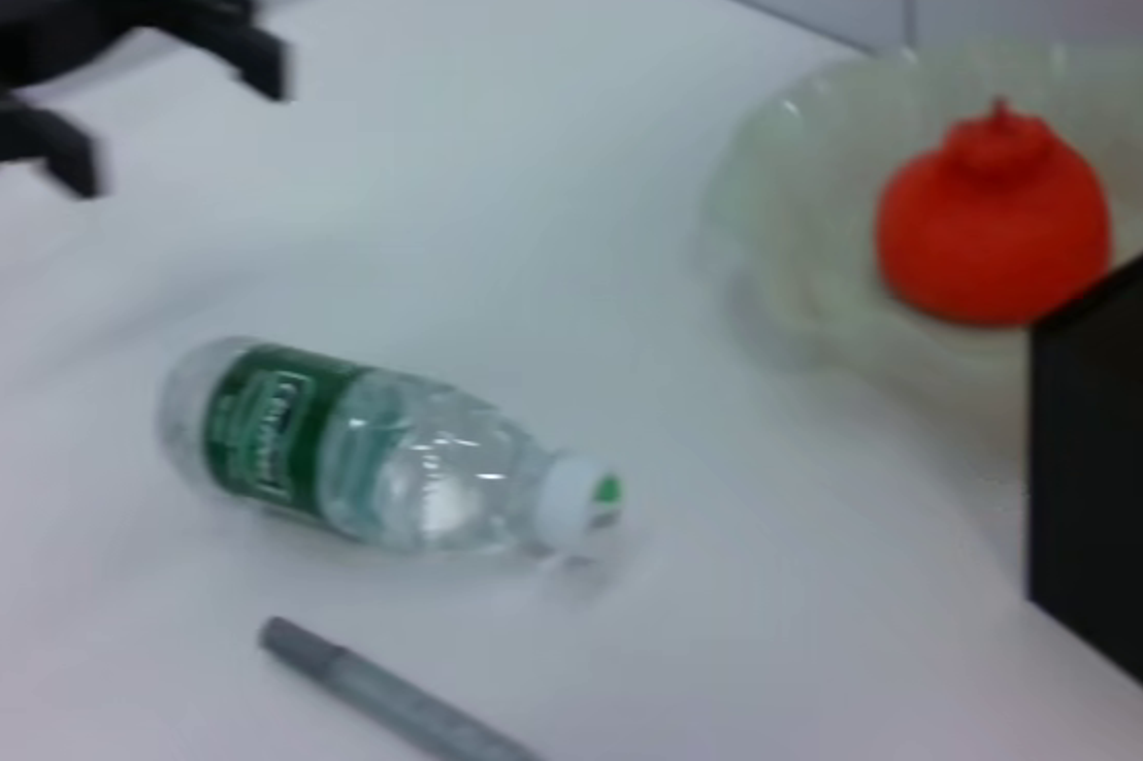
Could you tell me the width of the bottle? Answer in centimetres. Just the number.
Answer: 6
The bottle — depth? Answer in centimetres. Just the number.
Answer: 42
